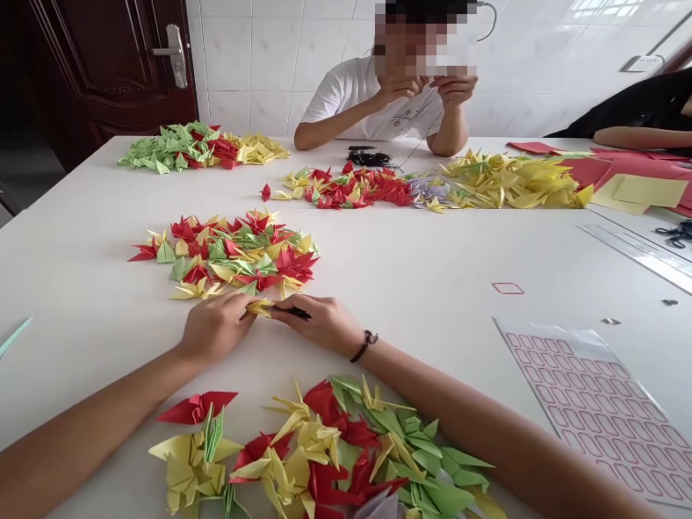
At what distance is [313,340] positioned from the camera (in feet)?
1.12

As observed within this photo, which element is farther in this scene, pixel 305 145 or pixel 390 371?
pixel 305 145

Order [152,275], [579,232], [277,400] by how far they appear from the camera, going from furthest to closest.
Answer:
[579,232] > [152,275] > [277,400]

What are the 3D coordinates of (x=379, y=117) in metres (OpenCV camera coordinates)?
(0.111, -0.630, 0.967)

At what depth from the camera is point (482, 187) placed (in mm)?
802

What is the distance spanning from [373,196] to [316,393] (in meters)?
0.54

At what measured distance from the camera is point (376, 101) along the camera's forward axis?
2.297ft

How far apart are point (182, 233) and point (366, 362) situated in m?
0.37

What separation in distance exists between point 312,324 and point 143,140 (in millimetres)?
940

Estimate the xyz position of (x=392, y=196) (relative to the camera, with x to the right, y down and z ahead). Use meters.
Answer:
(0.099, -0.193, 0.692)

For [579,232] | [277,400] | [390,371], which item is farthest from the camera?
[579,232]

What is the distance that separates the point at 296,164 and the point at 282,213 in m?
0.31

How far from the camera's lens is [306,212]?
1.931 ft

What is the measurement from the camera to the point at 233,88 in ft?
4.68

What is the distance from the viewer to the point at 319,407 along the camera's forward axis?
29.7cm

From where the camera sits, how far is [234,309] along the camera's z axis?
0.938 feet

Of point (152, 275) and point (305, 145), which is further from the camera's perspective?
point (305, 145)

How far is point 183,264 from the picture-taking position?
1.190 ft

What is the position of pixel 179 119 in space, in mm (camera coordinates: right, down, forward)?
(-980, -1149, 1398)

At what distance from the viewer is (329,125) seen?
0.80 metres

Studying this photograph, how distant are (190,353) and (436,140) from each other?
1004 mm

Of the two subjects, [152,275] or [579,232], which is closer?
[152,275]

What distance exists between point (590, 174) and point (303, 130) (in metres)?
0.78
